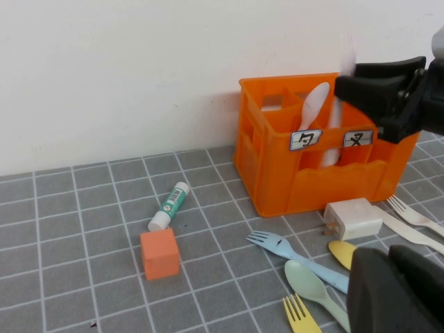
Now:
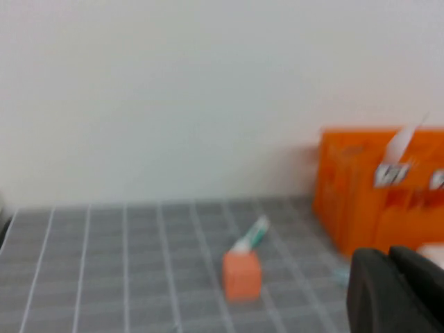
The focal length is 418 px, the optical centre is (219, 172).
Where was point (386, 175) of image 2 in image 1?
[299, 142]
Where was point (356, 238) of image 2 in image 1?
[274, 199]
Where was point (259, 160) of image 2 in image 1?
[178, 113]
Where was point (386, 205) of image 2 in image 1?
[302, 166]
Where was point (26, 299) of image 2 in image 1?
out of view
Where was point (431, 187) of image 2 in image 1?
[344, 146]
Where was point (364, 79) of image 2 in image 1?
[283, 21]
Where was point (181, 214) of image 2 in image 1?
[98, 178]
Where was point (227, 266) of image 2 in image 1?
[144, 250]
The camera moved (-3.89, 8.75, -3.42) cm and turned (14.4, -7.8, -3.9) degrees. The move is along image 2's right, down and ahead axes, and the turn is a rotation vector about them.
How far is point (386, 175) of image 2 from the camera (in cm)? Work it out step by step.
Same point in image 1: (299, 142)
Lens distortion: small
Without the rotation = (299, 142) rotated by (-14.4, 7.8, 3.9) degrees = (360, 257)
Shift in y = 257 - 175 = 82 px
Pixels from centre = 257 - 172 = 85 px
Depth = (focal length * move down - pixels from centre * move ahead) / shift = (418 * 8.75 - 85 * (-3.42)) / 82 = (3657.5 - (-290.7)) / 82 = 3948.2 / 82 = 48.1 cm
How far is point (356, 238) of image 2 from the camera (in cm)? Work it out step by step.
Same point in image 1: (274, 199)
Lens distortion: small
Without the rotation = (274, 199) rotated by (-14.4, 7.8, 3.9) degrees = (332, 317)
Shift in y = 317 - 238 = 79 px
Pixels from centre = 317 - 172 = 145 px
Depth = (focal length * move down - pixels from centre * move ahead) / shift = (418 * 8.75 - 145 * (-3.42)) / 79 = (3657.5 - (-495.9)) / 79 = 4153.4 / 79 = 52.6 cm
